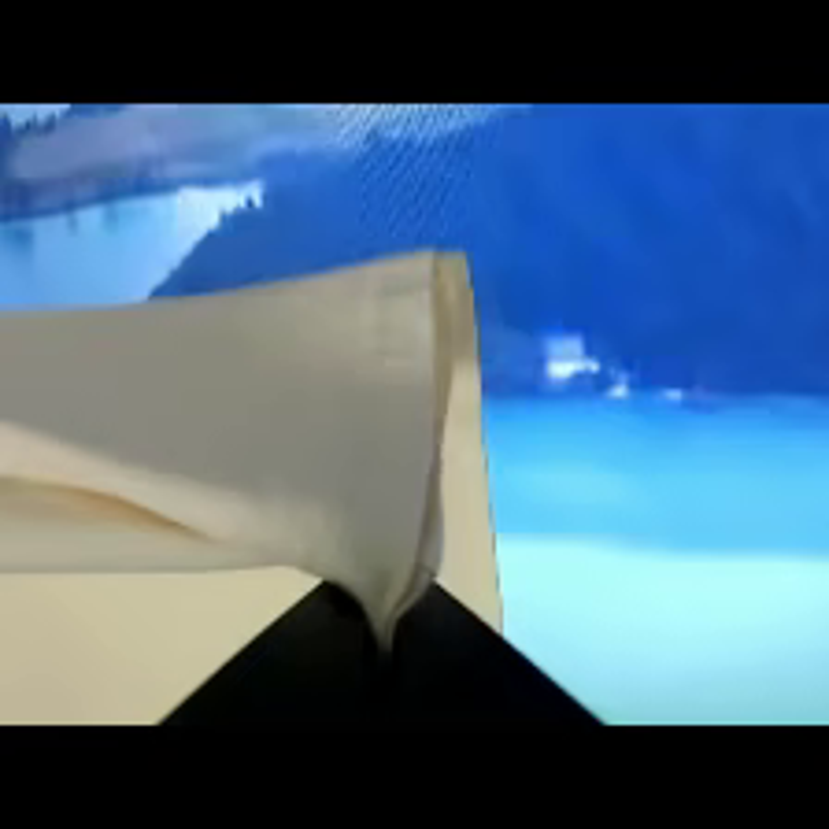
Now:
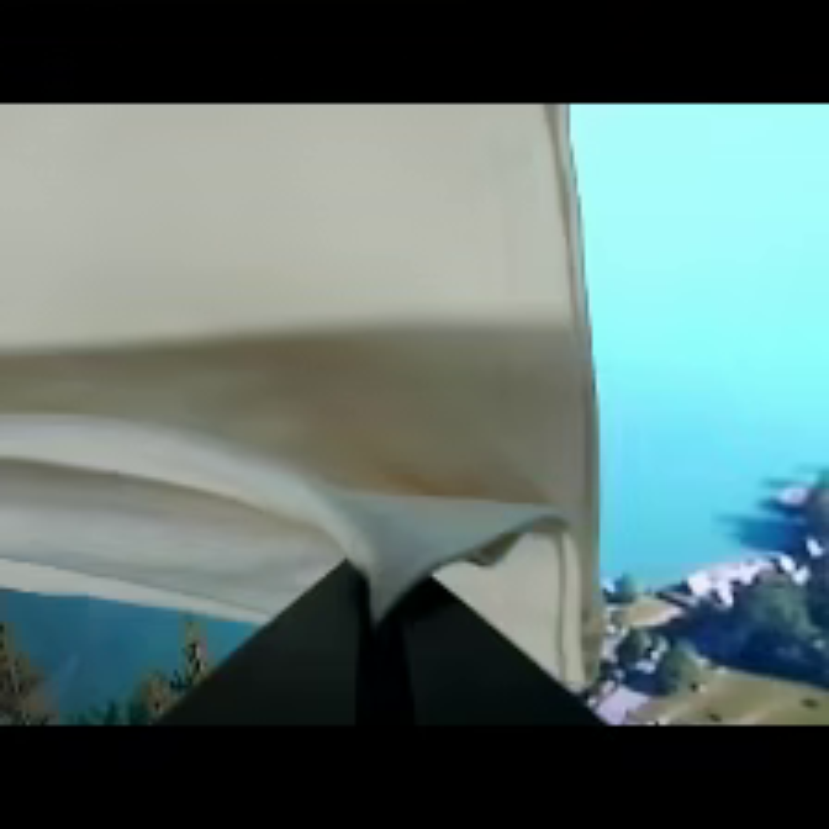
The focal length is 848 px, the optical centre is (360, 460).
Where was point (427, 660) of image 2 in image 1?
on the gripper
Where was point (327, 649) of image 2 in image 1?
on the gripper
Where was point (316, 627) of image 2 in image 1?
on the gripper
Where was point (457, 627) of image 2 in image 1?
on the gripper
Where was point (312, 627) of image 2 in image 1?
on the gripper
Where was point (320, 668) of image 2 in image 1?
on the gripper
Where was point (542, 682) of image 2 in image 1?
on the gripper
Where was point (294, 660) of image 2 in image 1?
on the gripper
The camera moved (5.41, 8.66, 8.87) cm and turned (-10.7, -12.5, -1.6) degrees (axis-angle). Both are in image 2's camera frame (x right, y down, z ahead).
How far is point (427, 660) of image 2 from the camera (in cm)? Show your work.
Same point in image 1: it moves with the camera, so can't triangulate
Depth by eye ≈ 14.1 cm
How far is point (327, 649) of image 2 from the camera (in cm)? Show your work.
Same point in image 1: it moves with the camera, so can't triangulate
Depth by eye ≈ 13.9 cm
